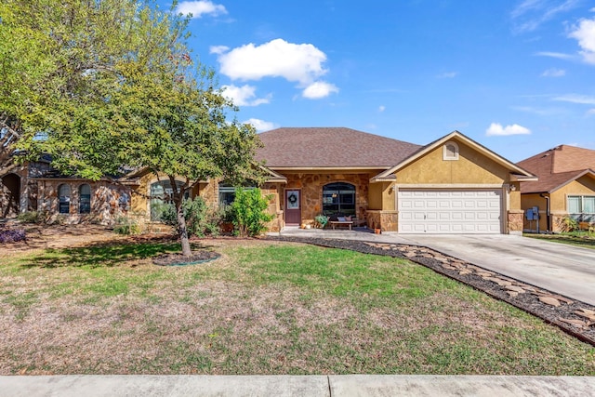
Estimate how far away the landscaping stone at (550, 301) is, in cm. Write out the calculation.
Edges: (538, 298), (560, 303)
Actual span ~ 41.6 cm
Span in the image = sqrt((560 - 538)**2 + (303 - 298)**2) = 23 px
Focal length ~ 310 px
Distance from the camera = focal length * actual span / span in the image = 310 * 41.6 / 23 = 560.7 cm
